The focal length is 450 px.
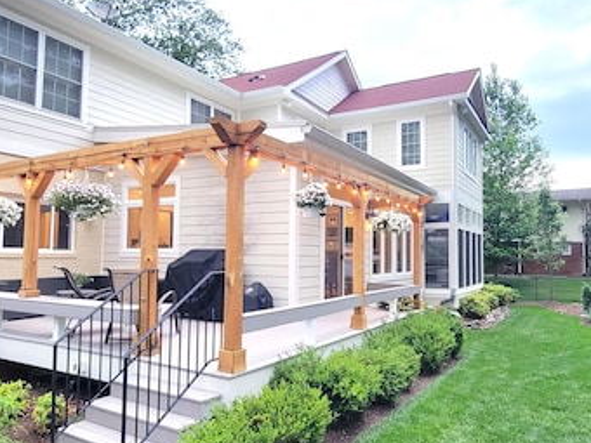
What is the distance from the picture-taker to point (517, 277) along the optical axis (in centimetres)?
2184

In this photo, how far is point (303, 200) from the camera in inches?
254

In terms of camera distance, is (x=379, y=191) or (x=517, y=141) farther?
(x=517, y=141)

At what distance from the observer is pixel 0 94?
25.5 feet

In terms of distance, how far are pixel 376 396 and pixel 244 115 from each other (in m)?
8.52

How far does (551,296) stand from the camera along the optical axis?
17.4 metres

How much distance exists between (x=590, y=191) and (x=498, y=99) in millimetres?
13593

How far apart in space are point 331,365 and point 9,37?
24.9 feet

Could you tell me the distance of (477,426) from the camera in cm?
506

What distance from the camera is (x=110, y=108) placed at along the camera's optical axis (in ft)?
31.2

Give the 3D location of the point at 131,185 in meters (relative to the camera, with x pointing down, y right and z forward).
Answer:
(-0.73, -3.27, 9.24)

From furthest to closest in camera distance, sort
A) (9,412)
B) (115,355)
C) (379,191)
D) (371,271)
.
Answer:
(371,271), (379,191), (115,355), (9,412)

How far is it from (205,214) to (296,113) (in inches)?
195

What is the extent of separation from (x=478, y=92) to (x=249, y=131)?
12.8 meters

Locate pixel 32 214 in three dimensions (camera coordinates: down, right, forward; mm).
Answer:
(-100, -3780, 6708)

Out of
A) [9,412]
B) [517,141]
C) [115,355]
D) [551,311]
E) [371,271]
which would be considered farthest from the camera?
[517,141]

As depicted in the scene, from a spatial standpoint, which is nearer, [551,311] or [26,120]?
[26,120]

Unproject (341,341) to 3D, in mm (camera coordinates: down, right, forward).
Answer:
(1751, 687, 6558)

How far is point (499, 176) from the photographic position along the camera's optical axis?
20.1 m

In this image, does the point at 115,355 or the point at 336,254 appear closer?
the point at 115,355

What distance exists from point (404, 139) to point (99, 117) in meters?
7.97

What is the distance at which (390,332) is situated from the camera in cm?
708

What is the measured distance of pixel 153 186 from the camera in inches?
215
